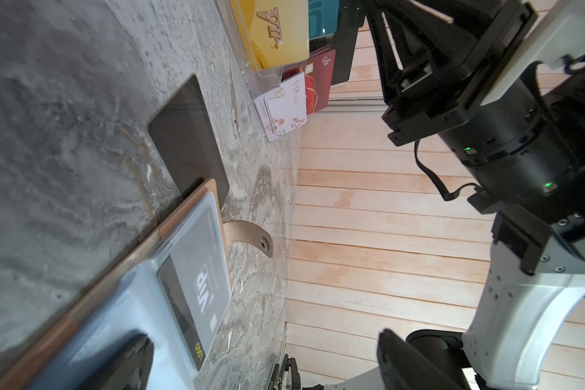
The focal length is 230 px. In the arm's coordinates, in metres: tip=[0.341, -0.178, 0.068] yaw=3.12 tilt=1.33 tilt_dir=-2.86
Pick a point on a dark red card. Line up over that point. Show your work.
Dark red card: pixel (316, 67)
Where the gripper would land: (159, 326)
Offset right in the image ≈ 0.172 m
Offset up in the image ≈ 0.159 m
Image right, in the arm's axes = (cos(yaw), sin(yaw)) = (cos(3.12), sin(3.12)) = (-1.000, 0.022)
Image up, in the arm's axes = (-sin(yaw), cos(yaw)) = (-0.022, -1.000)
Move = offset right × image right + offset up × image up = 0.172 × (-1.000, 0.022) + 0.159 × (-0.022, -1.000) = (-0.175, -0.155) m
Goal = tip + move = (0.341, -0.178) + (-0.175, -0.155) = (0.166, -0.333) m
Distance to move = √((-0.175)² + (-0.155)²) = 0.234 m
Lined up before the move (within 0.02 m)? 0.234 ≥ 0.02, so no
